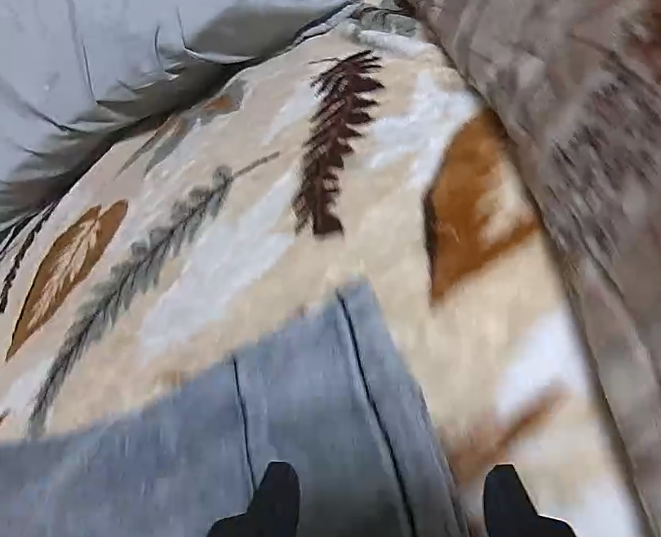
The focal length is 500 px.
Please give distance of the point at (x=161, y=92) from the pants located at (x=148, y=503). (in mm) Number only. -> 407
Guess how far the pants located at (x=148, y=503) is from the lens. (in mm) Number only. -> 205
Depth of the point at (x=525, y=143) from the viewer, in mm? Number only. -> 234
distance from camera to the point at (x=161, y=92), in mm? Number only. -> 478
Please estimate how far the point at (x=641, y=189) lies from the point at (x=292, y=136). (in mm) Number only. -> 267
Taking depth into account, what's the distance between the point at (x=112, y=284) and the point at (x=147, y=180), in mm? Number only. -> 120
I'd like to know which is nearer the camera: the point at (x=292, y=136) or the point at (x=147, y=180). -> point at (x=292, y=136)
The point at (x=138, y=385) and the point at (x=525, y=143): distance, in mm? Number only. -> 252
